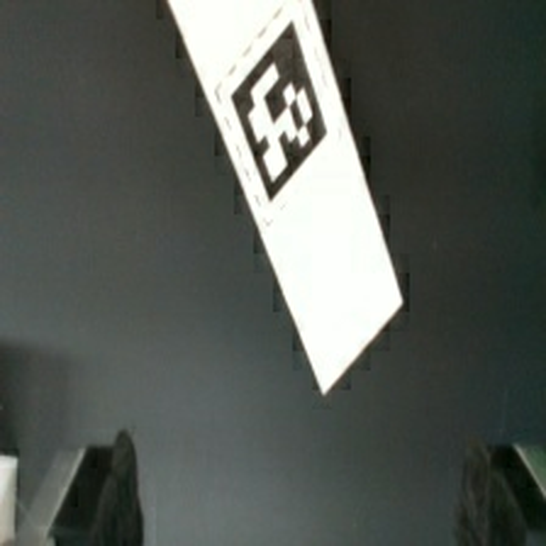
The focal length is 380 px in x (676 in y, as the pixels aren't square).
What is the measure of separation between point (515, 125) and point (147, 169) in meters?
0.142

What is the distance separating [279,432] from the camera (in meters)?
0.159

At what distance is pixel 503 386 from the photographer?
0.178 meters

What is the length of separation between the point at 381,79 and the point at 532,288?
93 mm

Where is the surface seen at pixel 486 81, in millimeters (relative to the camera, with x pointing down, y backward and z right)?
(-40, -148, 80)

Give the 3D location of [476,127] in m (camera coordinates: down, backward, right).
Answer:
(-0.031, -0.151, 0.078)

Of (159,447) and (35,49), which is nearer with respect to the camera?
(35,49)

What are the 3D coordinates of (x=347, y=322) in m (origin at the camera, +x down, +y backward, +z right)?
(0.010, -0.120, 0.022)

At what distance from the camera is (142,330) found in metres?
0.139

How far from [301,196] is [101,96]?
6.7 centimetres

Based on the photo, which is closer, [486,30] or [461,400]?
[486,30]

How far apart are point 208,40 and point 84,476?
2.49 inches

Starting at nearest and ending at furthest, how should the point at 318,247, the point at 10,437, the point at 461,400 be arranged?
the point at 318,247, the point at 10,437, the point at 461,400

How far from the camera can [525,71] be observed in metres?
0.151

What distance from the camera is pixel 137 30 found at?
0.121 meters

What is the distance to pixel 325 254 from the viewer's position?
115mm

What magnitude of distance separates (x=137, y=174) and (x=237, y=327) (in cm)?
4.7

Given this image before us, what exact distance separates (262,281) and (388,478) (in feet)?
0.267

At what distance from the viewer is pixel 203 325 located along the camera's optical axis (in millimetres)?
144

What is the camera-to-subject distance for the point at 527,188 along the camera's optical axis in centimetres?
16.1

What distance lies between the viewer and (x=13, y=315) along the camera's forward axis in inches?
5.10

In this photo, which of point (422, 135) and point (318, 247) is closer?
point (318, 247)

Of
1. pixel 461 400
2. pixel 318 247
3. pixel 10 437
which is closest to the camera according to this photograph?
pixel 318 247
